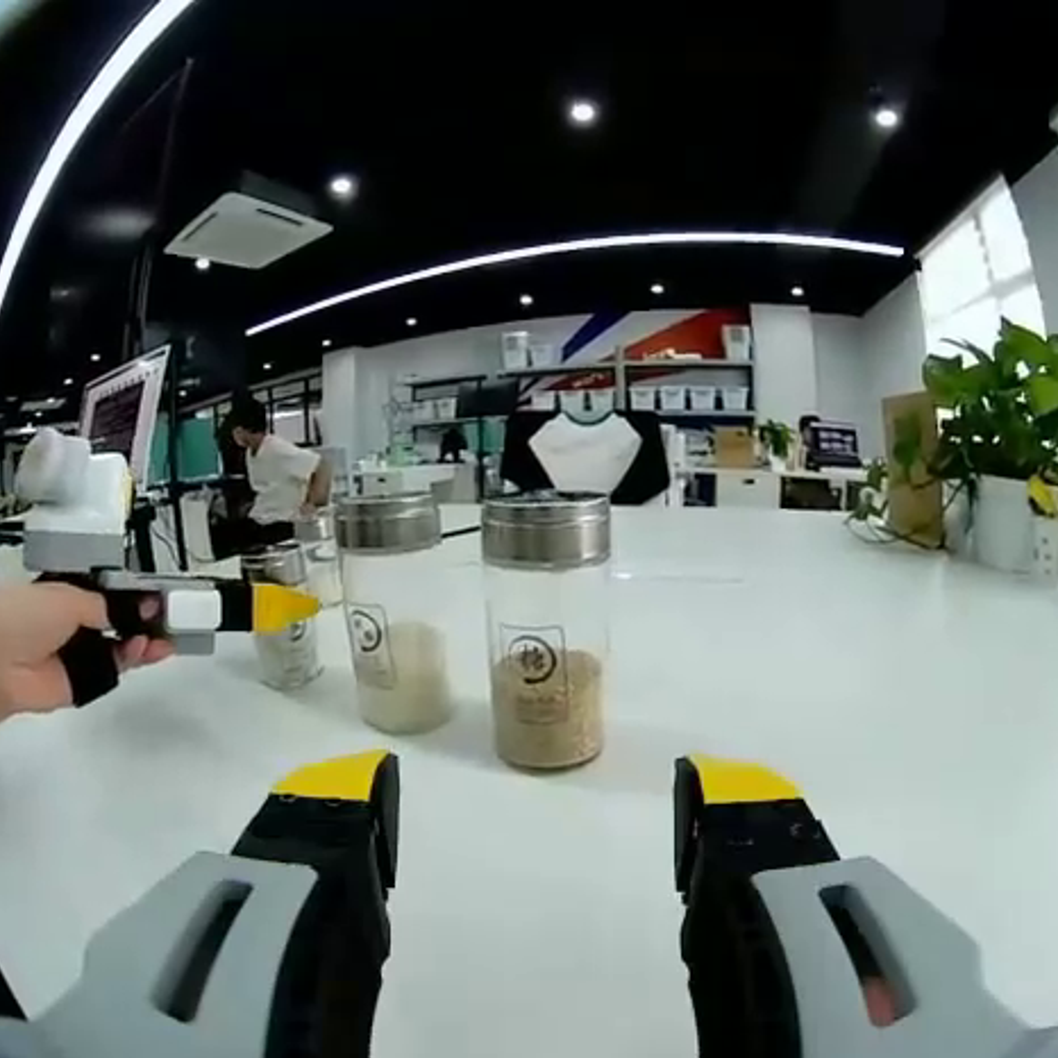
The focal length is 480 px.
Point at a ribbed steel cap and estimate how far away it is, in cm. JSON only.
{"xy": [536, 527], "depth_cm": 17.7}
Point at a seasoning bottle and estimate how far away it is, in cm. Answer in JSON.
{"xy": [284, 652], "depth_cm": 25.9}
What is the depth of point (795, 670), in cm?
27.3
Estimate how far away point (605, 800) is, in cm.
17.8
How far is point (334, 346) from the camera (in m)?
5.359
